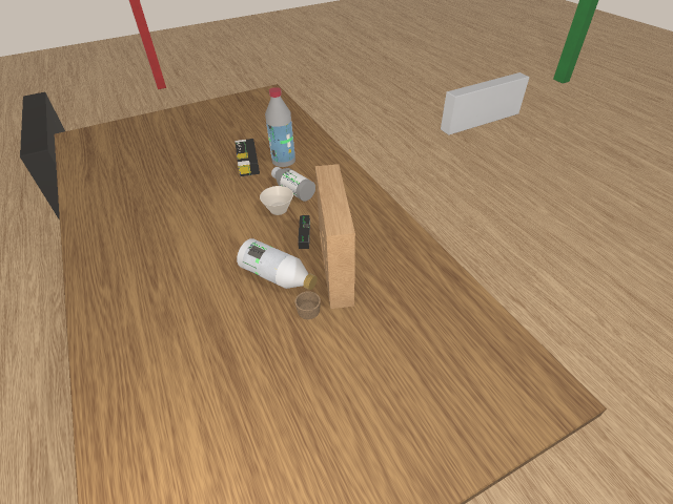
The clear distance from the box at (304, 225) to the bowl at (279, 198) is 0.04 m.
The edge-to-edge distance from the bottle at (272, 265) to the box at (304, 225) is 0.06 m.
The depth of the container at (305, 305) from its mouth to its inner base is 0.03 m.
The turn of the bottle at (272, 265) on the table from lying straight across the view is 32°.
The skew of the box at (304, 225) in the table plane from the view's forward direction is 0°.
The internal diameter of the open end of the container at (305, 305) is 0.04 m.
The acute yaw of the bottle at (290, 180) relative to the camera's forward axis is 44°.
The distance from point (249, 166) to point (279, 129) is 0.13 m.
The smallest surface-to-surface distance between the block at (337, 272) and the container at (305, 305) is 0.02 m.
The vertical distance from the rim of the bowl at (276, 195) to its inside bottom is 0.04 m.
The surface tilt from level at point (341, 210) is 0°.
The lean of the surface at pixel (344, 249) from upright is 0°.
